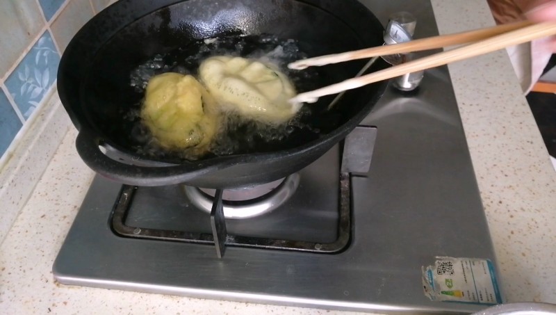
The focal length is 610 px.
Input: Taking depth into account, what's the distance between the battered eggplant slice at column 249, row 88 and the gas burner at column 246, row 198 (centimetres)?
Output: 10.3
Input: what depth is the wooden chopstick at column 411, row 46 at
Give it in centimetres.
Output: 48.4
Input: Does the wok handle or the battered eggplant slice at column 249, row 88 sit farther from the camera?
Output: battered eggplant slice
